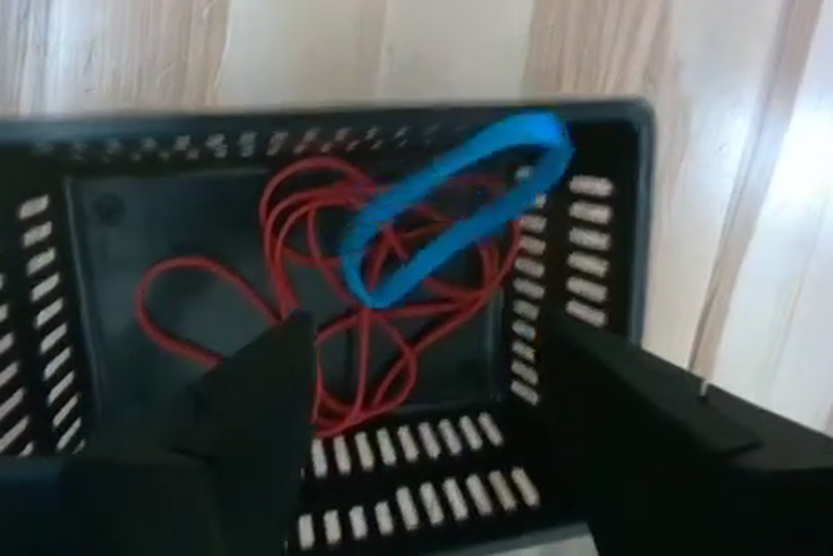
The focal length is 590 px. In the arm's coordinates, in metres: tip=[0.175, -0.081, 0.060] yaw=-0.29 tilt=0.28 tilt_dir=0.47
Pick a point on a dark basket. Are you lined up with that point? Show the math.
Dark basket: at (41, 206)
Going straight down, the gripper lands at: (365, 262)
Error right in the image ≈ -0.085 m
Error up in the image ≈ 0.019 m
Image right, in the arm's axes = (cos(yaw), sin(yaw)) = (cos(-0.29), sin(-0.29)) = (0.958, -0.286)
Image up, in the arm's axes = (-sin(yaw), cos(yaw)) = (0.286, 0.958)
Move = error right · image right + error up · image up = -0.085 · (0.958, -0.286) + 0.019 · (0.286, 0.958) = (-0.076, 0.043) m
Goal = tip + move = (0.175, -0.081) + (-0.076, 0.043) = (0.099, -0.038) m
Length of the move = √((-0.076)² + 0.043²) = 0.087 m
Lined up (within 0.02 m)? 0.087 ≥ 0.02, so no
